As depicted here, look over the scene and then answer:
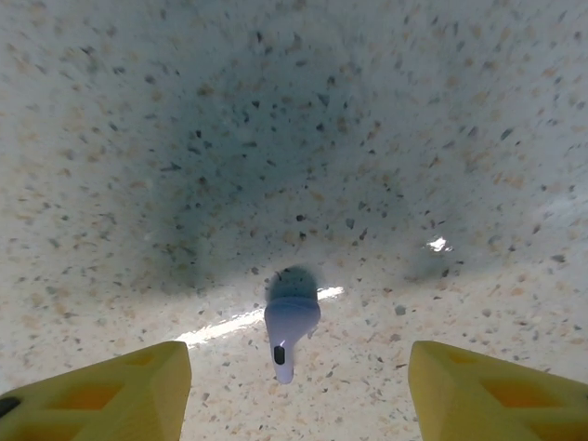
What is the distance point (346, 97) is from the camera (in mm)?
94

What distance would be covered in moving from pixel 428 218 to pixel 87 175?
0.10m

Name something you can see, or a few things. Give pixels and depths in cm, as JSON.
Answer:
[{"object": "short stem", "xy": [288, 326], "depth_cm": 10.3}]

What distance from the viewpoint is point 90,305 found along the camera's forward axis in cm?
11.1

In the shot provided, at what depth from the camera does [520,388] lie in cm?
7.0

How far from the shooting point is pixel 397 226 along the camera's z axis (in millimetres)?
105

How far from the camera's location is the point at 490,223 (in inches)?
4.15

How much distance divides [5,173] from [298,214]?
0.08 m

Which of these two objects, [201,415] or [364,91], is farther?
[201,415]

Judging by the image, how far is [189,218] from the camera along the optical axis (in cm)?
10.3

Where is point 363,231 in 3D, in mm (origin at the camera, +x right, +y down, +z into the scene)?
(20, 3, 105)

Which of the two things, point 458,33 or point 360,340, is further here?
point 360,340

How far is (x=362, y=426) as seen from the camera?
128 millimetres

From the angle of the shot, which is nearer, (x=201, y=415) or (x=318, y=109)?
(x=318, y=109)

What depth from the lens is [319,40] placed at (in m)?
0.09

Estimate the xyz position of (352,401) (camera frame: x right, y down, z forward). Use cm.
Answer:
(2.0, 6.2, 12.4)

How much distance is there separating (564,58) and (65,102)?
0.419ft

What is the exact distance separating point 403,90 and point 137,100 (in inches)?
2.69
